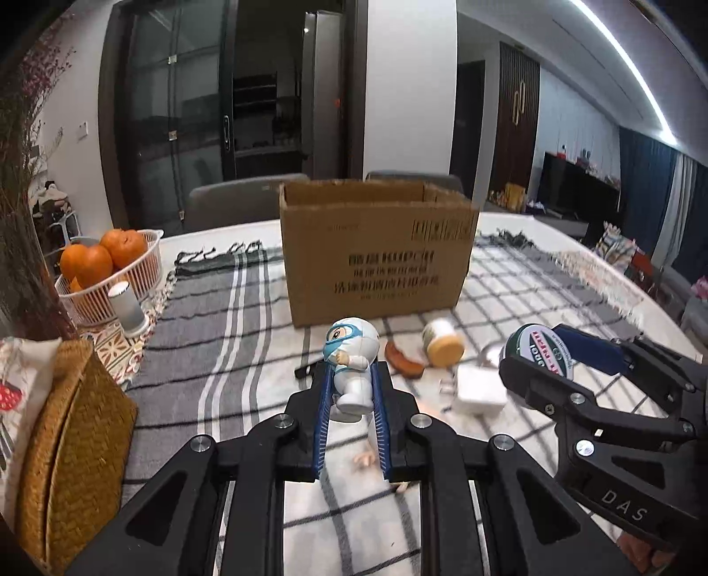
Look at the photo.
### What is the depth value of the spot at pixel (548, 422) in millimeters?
213 mm

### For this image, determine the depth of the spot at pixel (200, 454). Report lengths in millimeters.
57 mm

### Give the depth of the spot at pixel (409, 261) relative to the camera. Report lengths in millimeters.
305 mm

